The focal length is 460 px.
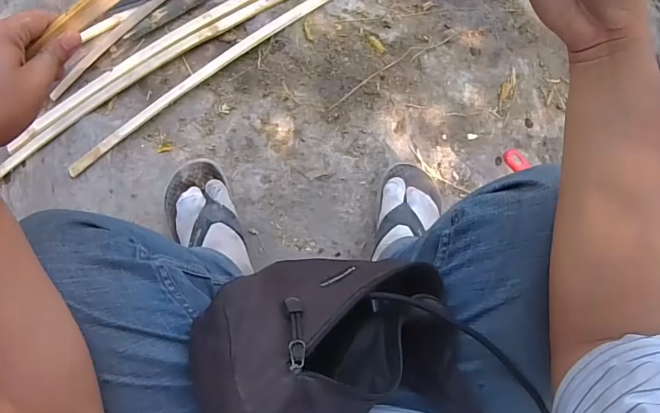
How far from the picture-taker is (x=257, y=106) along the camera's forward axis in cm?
71.6

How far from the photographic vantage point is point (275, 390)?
0.26m

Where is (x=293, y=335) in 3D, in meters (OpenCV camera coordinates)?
(-0.024, 0.083, 0.289)

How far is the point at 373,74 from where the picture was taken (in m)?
0.74

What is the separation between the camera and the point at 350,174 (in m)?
0.73

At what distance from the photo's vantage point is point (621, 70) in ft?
0.82

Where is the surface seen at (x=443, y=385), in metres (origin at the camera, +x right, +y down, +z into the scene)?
(0.090, 0.139, 0.334)

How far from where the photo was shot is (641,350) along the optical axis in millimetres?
238

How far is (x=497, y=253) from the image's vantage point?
13.66 inches

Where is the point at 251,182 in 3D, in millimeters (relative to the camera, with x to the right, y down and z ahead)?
(-120, -37, 702)

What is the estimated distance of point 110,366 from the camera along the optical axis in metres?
0.29

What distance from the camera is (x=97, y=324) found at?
292mm
